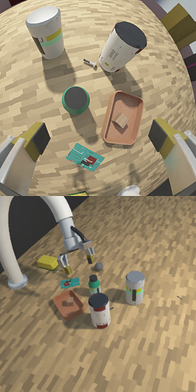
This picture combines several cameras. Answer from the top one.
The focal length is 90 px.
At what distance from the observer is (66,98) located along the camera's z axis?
0.115 meters

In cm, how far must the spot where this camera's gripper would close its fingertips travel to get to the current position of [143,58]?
29.9

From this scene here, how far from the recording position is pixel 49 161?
176 millimetres

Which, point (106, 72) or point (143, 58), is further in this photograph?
point (143, 58)

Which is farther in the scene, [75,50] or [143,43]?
[75,50]

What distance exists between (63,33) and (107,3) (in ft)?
1.056

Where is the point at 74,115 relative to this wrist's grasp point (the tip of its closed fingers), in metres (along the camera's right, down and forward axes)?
(-0.054, 0.007, 0.125)

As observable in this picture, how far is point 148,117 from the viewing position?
0.831ft

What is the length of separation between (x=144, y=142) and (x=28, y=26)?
1.279ft

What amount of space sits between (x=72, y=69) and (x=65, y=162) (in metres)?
0.235

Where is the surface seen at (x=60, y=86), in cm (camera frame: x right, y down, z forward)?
(-8.8, -2.7, 20.6)

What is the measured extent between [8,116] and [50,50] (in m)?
0.203

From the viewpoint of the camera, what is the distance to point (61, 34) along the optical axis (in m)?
0.154

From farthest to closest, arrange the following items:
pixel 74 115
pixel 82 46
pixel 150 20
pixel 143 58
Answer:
pixel 150 20 → pixel 143 58 → pixel 82 46 → pixel 74 115

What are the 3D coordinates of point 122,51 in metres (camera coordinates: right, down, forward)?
(0.042, -0.080, 0.145)

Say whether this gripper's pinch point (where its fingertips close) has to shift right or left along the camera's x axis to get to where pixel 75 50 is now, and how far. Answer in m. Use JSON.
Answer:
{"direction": "left", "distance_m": 0.060}

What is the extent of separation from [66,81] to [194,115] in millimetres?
701

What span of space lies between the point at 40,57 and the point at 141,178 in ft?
1.690

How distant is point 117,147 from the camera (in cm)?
22.0

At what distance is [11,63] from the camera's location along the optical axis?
0.579 feet

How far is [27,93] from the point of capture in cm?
18.4

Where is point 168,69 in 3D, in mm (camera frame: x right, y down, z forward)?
(306, -123, 312)

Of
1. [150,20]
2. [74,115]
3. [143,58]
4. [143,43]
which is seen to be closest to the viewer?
[143,43]

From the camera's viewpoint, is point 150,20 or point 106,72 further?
point 150,20

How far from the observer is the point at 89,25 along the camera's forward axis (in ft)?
0.811

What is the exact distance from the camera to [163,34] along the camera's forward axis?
36.0 cm
